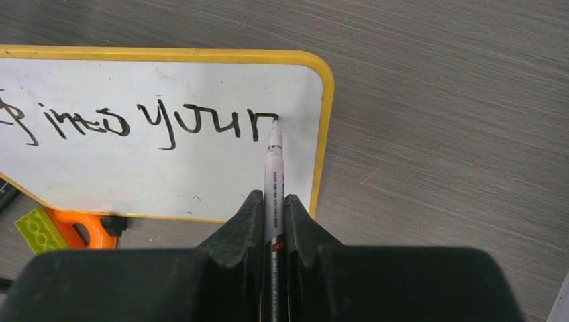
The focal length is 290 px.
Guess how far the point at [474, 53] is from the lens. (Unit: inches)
12.2 inches
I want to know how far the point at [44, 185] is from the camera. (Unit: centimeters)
28.3 centimeters
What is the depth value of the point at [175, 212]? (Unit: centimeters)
30.8 centimeters
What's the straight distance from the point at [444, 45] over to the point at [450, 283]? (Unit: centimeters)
35.2 centimeters
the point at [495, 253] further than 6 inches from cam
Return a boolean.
True
